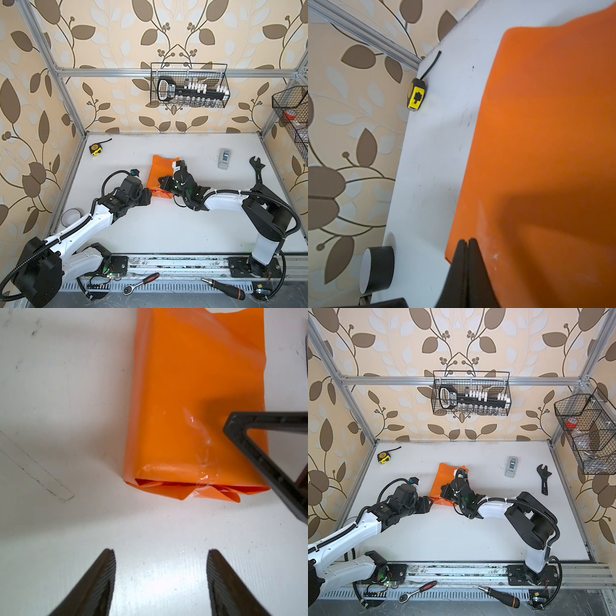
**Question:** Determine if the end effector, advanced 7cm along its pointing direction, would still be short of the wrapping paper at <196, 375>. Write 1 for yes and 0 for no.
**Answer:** 1

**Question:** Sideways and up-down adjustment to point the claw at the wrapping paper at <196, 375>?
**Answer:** 3.4cm right, 8.3cm up

